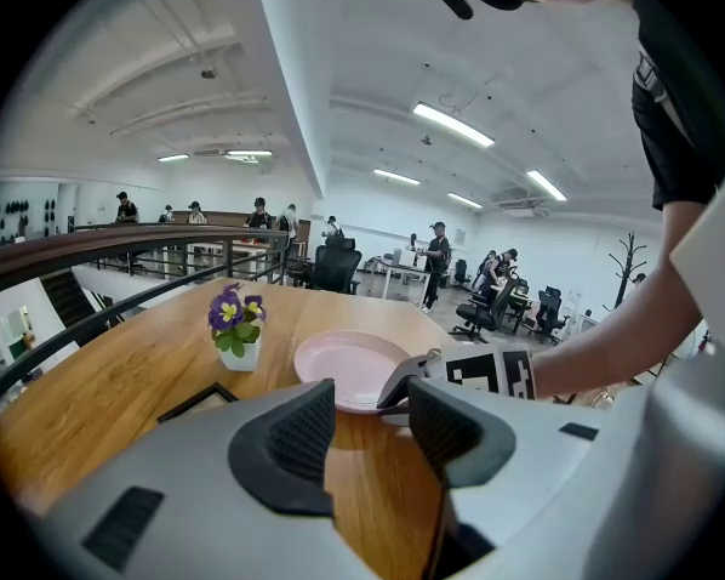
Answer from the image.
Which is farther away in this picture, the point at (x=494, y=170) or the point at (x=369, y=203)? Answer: point at (x=369, y=203)
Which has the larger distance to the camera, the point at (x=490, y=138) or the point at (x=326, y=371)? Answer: point at (x=490, y=138)
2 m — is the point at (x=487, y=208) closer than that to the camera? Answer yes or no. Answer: no
